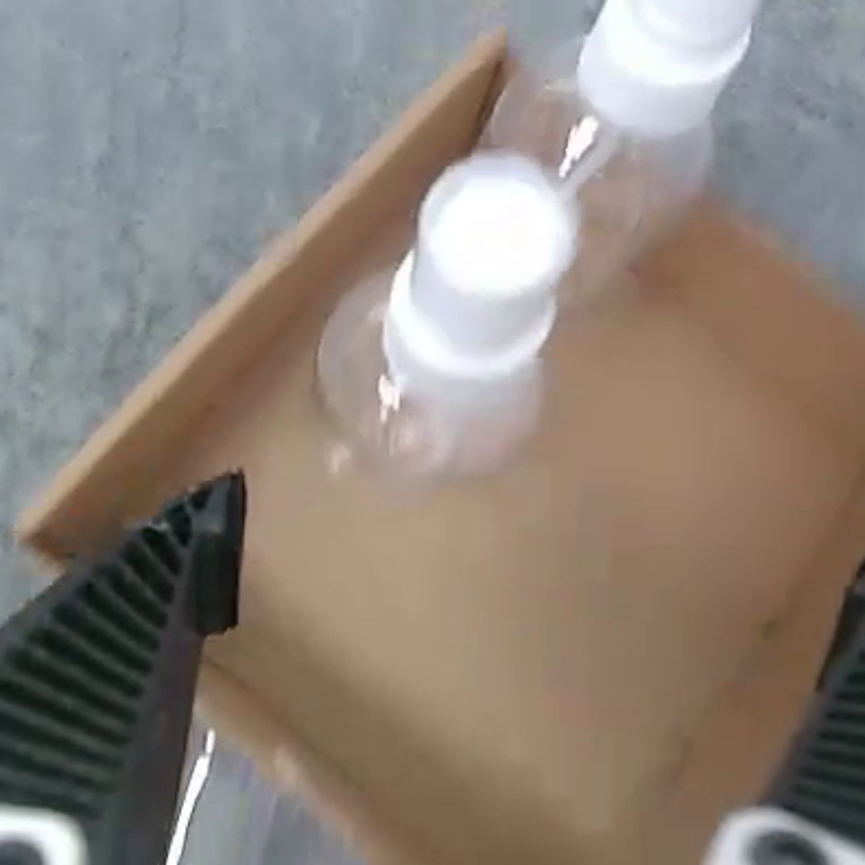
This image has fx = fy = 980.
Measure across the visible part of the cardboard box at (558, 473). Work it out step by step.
Physical size ≈ 16.3 cm
Endpoints: (277, 776), (771, 245)
Size in the image = sqrt((771 - 277)^2 + (776 - 245)^2) = 725 px
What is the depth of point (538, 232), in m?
0.146
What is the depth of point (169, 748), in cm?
9.3
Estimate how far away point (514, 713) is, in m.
0.244
